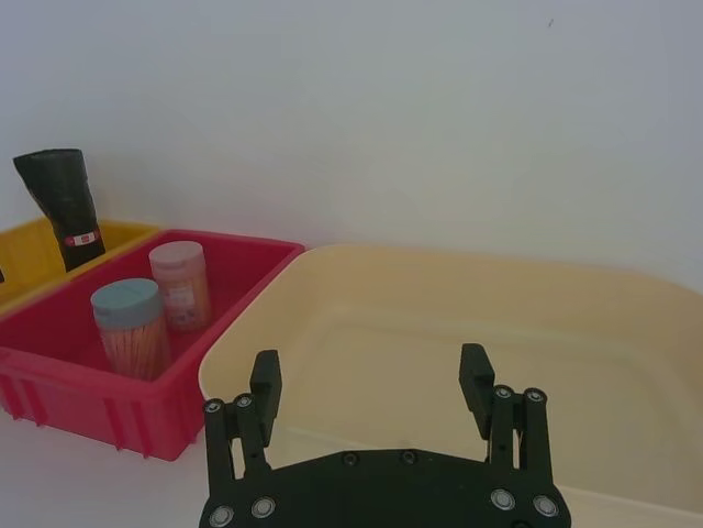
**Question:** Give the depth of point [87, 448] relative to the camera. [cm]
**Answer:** About 30.2 cm.

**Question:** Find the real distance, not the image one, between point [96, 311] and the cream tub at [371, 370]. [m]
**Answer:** About 0.226 m.

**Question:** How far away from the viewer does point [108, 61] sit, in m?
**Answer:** About 0.449 m.

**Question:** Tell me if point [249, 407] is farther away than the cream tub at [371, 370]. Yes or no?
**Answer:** No.

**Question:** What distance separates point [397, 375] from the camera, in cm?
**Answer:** About 37.1 cm.

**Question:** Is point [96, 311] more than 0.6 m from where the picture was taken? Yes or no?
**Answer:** No.

